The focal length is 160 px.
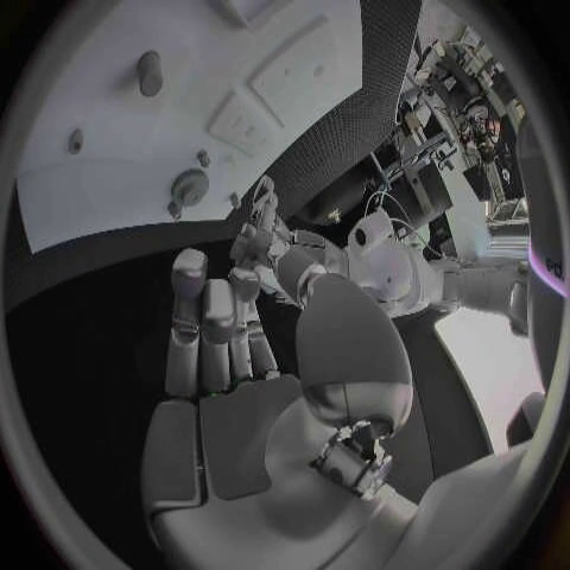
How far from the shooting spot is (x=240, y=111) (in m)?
0.143

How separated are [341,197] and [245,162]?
47.47 inches

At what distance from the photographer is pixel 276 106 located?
16.3cm

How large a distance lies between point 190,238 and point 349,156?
520 mm

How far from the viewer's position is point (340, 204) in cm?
136.2

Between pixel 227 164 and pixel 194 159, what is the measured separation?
0.201 feet

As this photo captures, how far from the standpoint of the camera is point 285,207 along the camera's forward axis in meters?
0.562

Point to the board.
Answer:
(107,178)

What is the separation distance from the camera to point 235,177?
0.856 feet

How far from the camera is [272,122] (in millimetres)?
189

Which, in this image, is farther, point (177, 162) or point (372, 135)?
point (372, 135)

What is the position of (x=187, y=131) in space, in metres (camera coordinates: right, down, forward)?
(-0.104, -0.138, 0.129)

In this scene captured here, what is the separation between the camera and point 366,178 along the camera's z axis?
3.652 feet

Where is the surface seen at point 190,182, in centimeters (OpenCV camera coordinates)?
(-12.5, -11.5, 18.6)

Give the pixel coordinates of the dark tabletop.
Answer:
(84,322)

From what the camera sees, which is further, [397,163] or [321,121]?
[397,163]

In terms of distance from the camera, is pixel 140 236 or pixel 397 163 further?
pixel 397 163

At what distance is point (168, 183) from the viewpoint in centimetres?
17.2

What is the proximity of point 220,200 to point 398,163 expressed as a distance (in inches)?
46.00
